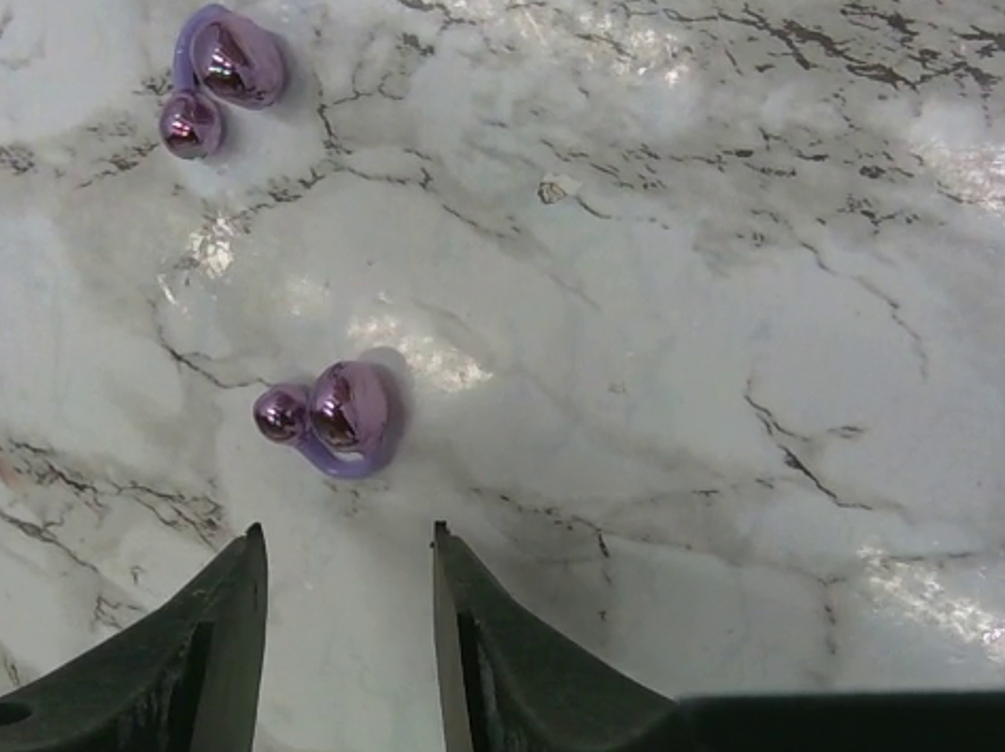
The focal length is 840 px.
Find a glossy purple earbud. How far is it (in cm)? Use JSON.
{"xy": [228, 58], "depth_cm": 15.4}
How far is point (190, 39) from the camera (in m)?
0.17
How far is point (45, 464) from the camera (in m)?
0.22
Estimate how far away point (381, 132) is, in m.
0.16
